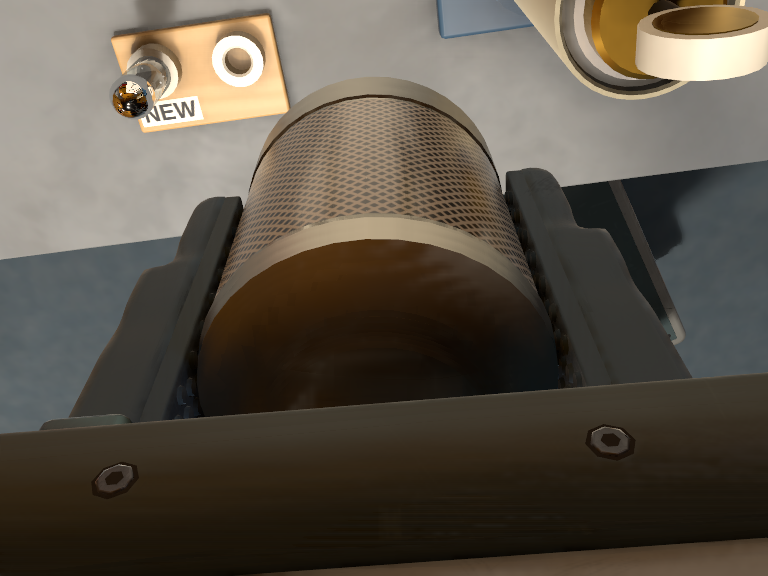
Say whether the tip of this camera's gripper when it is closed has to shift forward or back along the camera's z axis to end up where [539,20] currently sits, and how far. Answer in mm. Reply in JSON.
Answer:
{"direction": "forward", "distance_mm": 82}

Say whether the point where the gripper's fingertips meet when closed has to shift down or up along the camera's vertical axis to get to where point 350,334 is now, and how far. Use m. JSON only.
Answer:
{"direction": "down", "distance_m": 0.022}

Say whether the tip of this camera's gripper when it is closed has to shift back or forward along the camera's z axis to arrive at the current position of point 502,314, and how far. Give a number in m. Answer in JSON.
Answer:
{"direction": "back", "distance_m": 0.062}

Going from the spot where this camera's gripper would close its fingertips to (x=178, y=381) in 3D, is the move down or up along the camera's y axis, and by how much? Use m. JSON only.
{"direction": "down", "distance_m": 0.030}

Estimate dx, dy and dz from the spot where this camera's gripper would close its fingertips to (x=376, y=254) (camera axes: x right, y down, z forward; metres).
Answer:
(0.001, 0.011, -0.066)

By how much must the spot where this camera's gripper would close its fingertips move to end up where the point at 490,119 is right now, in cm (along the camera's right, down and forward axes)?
(6.5, -8.5, 26.0)

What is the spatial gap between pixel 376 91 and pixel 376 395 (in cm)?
7.2

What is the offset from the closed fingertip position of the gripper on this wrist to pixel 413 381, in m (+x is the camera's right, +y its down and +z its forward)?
(0.006, 0.029, -0.061)

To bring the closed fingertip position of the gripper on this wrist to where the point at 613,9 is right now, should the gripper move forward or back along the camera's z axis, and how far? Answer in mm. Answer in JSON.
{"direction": "forward", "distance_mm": 45}

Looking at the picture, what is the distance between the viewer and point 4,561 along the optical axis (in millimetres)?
65

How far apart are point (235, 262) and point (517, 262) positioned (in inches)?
1.74

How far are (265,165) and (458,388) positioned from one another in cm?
6.6

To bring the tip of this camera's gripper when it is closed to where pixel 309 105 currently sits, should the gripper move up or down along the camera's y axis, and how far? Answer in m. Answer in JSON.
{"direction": "up", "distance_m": 0.024}

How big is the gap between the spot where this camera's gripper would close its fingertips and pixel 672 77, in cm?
8.4

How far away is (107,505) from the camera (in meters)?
0.070

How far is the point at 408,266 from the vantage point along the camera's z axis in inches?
3.82

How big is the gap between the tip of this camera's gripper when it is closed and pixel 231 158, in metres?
0.293

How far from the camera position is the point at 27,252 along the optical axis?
46.9cm

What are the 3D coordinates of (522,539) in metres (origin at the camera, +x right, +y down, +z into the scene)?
(0.012, 0.022, 0.062)

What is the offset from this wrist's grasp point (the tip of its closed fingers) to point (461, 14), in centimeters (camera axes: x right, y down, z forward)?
(4.3, -13.0, 21.3)
